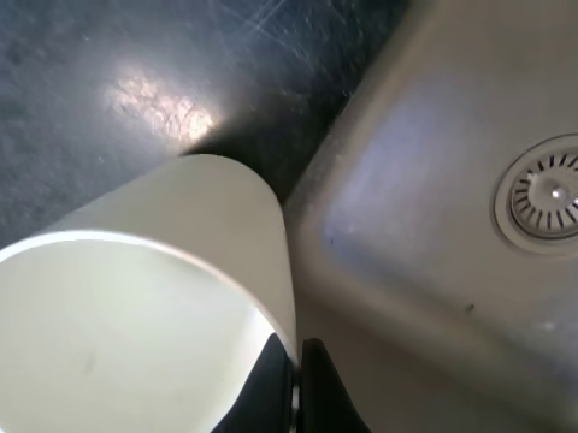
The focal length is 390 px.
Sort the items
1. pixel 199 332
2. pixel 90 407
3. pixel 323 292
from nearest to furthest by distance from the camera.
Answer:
pixel 90 407, pixel 199 332, pixel 323 292

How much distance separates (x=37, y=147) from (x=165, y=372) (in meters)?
0.101

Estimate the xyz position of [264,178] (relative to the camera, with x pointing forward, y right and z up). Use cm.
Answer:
(14.9, -0.9, 1.4)

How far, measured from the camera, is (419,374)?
18.2 centimetres

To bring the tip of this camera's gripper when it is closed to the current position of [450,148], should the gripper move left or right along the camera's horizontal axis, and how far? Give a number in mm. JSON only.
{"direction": "right", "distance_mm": 54}

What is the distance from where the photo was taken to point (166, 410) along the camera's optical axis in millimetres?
114

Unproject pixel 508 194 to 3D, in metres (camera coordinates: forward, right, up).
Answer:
(0.141, 0.080, 0.008)

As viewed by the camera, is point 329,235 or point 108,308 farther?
point 329,235

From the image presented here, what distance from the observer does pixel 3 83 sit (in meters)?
0.143

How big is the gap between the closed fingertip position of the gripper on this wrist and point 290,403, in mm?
27

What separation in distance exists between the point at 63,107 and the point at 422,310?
0.165 metres

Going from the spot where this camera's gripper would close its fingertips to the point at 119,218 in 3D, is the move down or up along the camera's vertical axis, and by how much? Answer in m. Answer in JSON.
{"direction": "up", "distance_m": 0.030}

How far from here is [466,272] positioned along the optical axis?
0.522 feet

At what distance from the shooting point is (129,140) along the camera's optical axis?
0.148m

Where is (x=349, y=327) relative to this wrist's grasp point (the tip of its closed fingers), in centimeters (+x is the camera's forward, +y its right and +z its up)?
(7.9, 2.5, -2.0)

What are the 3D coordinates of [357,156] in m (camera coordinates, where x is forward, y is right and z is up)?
(0.141, 0.024, 0.021)

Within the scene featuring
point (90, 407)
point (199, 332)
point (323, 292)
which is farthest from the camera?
point (323, 292)

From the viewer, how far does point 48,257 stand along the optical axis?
101mm

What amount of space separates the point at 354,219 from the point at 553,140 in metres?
0.073

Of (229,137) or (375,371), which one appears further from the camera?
(375,371)

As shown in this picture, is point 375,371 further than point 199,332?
Yes

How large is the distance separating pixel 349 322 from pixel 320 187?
6.7cm

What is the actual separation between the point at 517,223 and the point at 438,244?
30mm

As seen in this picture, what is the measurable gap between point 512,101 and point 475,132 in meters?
0.014

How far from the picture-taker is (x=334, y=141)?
13.9 centimetres

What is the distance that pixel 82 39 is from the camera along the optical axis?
0.436 feet

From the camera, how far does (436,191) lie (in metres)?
0.144
